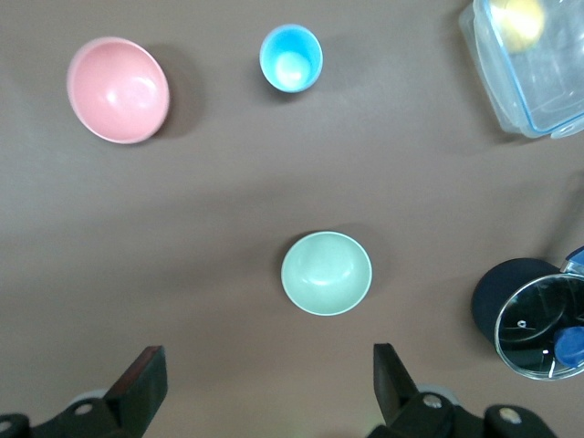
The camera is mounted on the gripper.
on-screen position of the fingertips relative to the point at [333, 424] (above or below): above
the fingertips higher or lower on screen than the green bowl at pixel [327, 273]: lower
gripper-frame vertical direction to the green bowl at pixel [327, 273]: down
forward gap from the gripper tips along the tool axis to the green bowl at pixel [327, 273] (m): 0.412
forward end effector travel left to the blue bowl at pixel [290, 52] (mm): 368
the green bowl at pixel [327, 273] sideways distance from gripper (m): 0.069 to the right
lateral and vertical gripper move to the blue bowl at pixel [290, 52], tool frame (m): 0.009 to the right; 0.258 up
